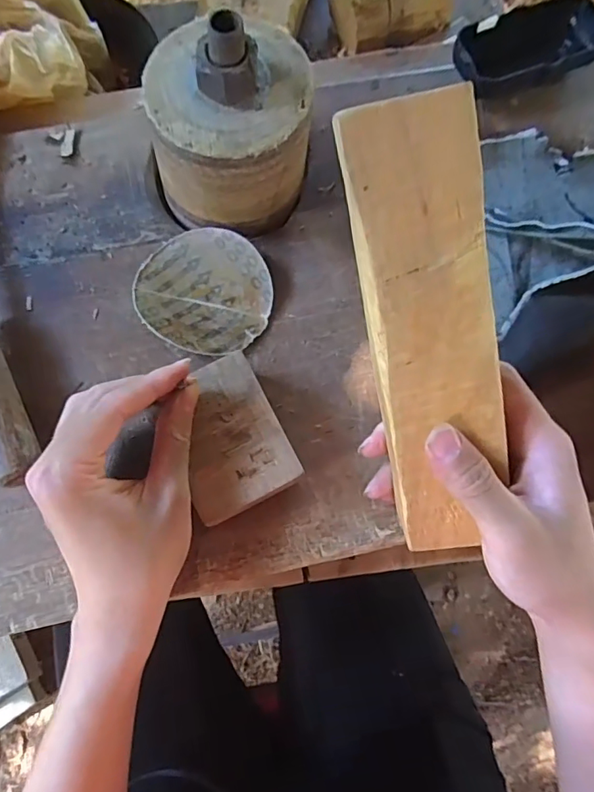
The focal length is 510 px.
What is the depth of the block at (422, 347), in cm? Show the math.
Opposite edges: (398, 97), (472, 547)
Real size ≈ 20.9 cm
Size in pixels = √((472 − 398)² + (547 − 97)²) = 456 px
Depth = focal length × real size ÷ size in pixels = 510 × 20.9 ÷ 456 = 23.4 cm
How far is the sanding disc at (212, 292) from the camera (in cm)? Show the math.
Opposite edges: (132, 292), (274, 292)
Real size ≈ 9.5 cm
Size in pixels = 274 − 132 = 142 px
Depth = focal length × real size ÷ size in pixels = 510 × 9.5 ÷ 142 = 34.1 cm
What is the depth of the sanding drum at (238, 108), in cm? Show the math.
Opposite edges: (227, 8), (228, 229)
Real size ≈ 13.8 cm
Size in pixels = √((228 − 227)² + (229 − 8)²) = 221 px
Depth = focal length × real size ÷ size in pixels = 510 × 13.8 ÷ 221 = 31.8 cm
